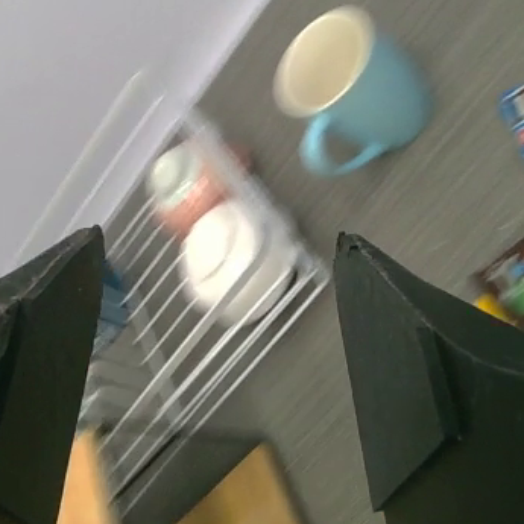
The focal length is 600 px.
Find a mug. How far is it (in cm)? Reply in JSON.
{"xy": [353, 105], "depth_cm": 41.4}
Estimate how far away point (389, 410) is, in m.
0.102
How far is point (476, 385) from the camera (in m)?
0.067
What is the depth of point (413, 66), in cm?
49.7
